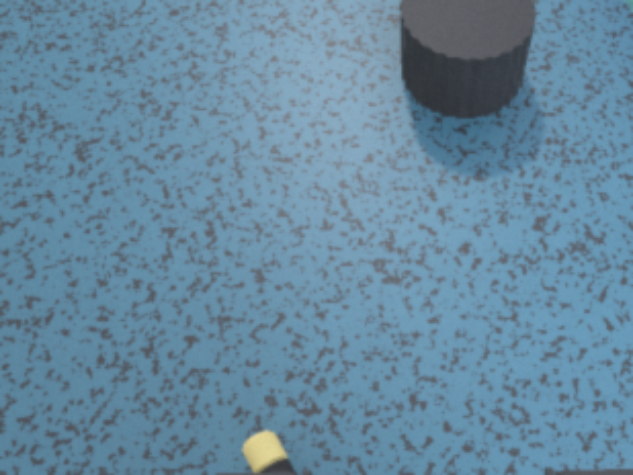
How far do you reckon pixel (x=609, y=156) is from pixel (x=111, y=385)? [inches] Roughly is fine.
7 inches.
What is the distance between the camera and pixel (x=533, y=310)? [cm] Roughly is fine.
19 centimetres.
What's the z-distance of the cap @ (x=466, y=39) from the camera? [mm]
213 millimetres.
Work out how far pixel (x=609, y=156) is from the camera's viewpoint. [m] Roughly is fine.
0.21 metres.
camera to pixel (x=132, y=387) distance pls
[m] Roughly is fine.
0.19 metres.
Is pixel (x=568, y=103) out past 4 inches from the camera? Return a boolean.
True
